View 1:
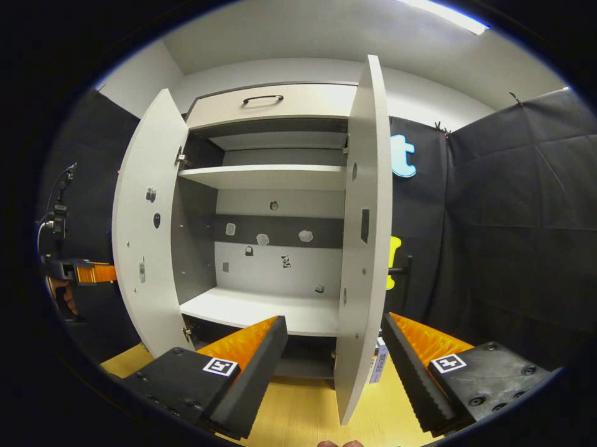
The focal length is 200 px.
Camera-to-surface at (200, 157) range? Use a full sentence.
Relative to the camera, the surface at (200, 157) sits at a depth of 23in.

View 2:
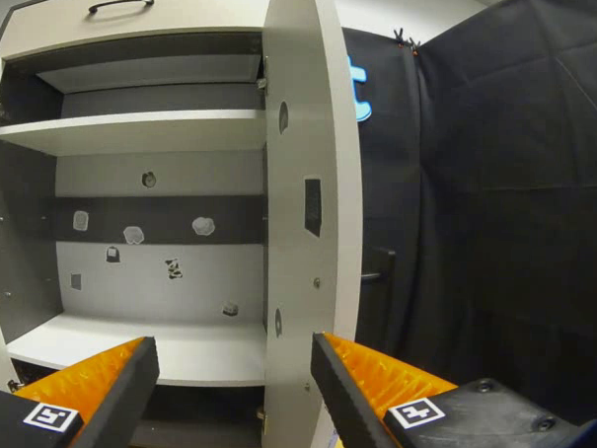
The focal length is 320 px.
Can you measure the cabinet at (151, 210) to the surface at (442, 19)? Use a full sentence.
Measured point to point, the cabinet at (151, 210) and the surface at (442, 19) are 67in apart.

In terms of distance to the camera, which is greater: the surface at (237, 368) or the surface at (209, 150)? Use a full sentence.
Between the surface at (237, 368) and the surface at (209, 150), the object deeper in the scene is the surface at (209, 150).

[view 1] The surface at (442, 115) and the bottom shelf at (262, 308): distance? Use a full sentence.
The vector from the surface at (442, 115) to the bottom shelf at (262, 308) has a length of 66in.

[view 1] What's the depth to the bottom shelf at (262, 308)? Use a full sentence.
The distance between the lens and the bottom shelf at (262, 308) is 22in.

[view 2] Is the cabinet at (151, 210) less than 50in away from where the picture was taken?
Yes

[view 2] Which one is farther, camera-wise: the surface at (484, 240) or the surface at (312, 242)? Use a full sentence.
Of the pair the surface at (484, 240) and the surface at (312, 242), the one farther out is the surface at (484, 240).

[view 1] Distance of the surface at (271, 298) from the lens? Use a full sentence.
The camera sees the surface at (271, 298) at a depth of 26in.

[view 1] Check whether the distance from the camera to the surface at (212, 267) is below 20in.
No

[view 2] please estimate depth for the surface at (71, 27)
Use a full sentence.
The estimated depth of the surface at (71, 27) from the camera is 12in.

